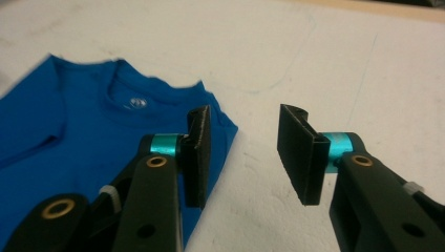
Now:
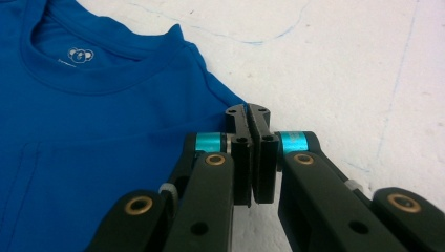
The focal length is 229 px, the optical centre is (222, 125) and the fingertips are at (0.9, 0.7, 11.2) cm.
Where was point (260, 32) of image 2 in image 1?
[258, 84]
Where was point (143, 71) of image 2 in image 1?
[179, 112]
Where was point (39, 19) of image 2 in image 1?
[110, 80]
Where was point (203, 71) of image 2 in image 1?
[216, 111]
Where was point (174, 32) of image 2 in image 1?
[198, 85]
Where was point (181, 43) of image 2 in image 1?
[203, 93]
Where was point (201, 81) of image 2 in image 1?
[217, 118]
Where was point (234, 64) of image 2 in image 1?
[239, 107]
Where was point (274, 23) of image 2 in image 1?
[267, 78]
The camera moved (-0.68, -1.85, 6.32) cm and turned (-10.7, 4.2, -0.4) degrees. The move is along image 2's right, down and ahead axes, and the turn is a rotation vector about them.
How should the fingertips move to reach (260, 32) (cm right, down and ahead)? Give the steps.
Match in image 1: (258, 84)
Lens distortion: small
With the camera's turn undone = (258, 84) rotated by (10.7, -4.2, 0.4) degrees = (243, 39)
Parallax in x = 243 - 260 = -17 px
Pixels from centre = 243 - 222 = 21 px
Depth = (focal length * move right - pixels from centre * move ahead) / parallax = (229 * (-0.68) - 21 * 6.32) / (-17) = (-155.72 - 132.72) / (-17) = -288.44 / (-17) = 17.0 cm
Right of the camera = (x - centre x) * depth / focal length = (260 - 222) * 17.0 / 229 = 2.8 cm
Down from the camera = (y - centre y) * depth / focal length = (32 - 125) * 17.0 / 229 = -6.9 cm
Offset = (right, down, depth) - fingertips = (2.8, -6.9, 17.0) - (0.9, 0.7, 11.2) = (1.9, -7.6, 5.8) cm
Would the fingertips close on that exact spot? no
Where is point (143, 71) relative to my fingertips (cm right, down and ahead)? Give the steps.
Match in image 1: (179, 112)
Lens distortion: small
With the camera's turn undone = (179, 112) rotated by (10.7, -4.2, 0.4) degrees = (160, 67)
Parallax in x = 160 - 143 = 17 px
Pixels from centre = 160 - 222 = -62 px
Depth = (focal length * move right - pixels from centre * move ahead) / parallax = (229 * (-0.68) - (-62) * 6.32) / 17 = (-155.72 - (-391.84)) / 17 = 236.12 / 17 = 13.9 cm
Right of the camera = (x - centre x) * depth / focal length = (143 - 222) * 13.9 / 229 = -4.8 cm
Down from the camera = (y - centre y) * depth / focal length = (71 - 125) * 13.9 / 229 = -3.3 cm
Offset = (right, down, depth) - fingertips = (-4.8, -3.3, 13.9) - (0.9, 0.7, 11.2) = (-5.7, -4.0, 2.7) cm
Would the fingertips close on that exact spot? no
